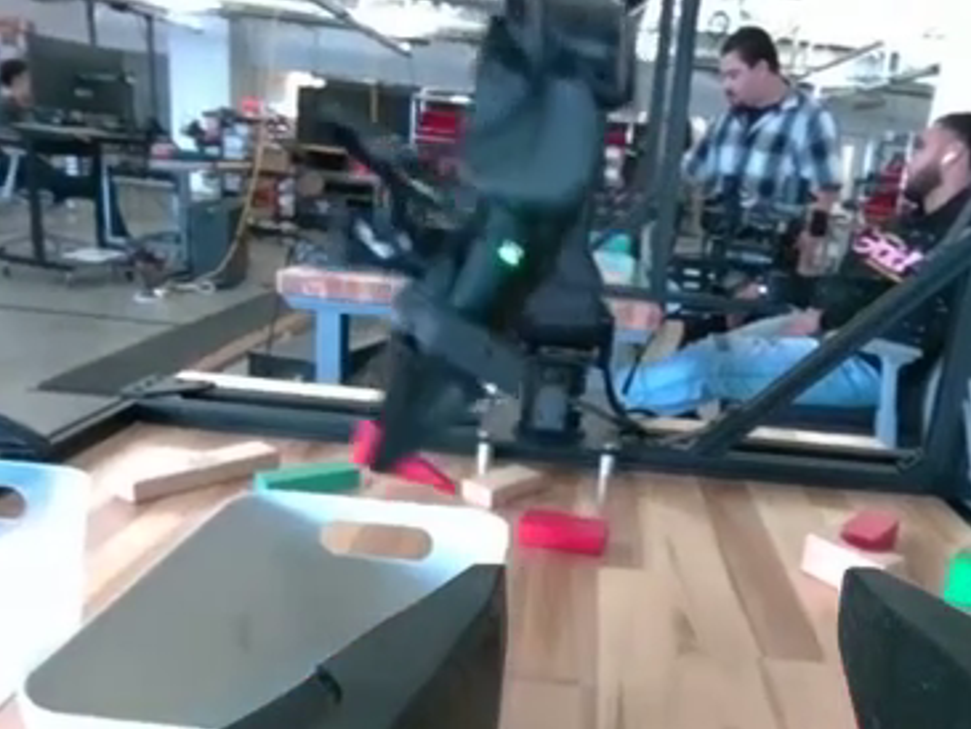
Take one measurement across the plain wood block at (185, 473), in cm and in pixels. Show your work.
True size ≈ 12.1 cm
Edges: (122, 489), (277, 452)
Apparent size = √((277 - 122)² + (489 - 452)²) = 159 px
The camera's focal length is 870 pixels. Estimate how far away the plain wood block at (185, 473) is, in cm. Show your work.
Distance from the camera = focal length × true size / apparent size = 870 × 12.1 / 159 = 66.2 cm
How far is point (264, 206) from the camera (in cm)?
441.4
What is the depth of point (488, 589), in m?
0.096
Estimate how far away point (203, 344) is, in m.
4.074
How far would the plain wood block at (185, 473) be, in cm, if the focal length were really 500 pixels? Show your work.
Distance from the camera = focal length × true size / apparent size = 500 × 12.1 / 159 = 38.1 cm
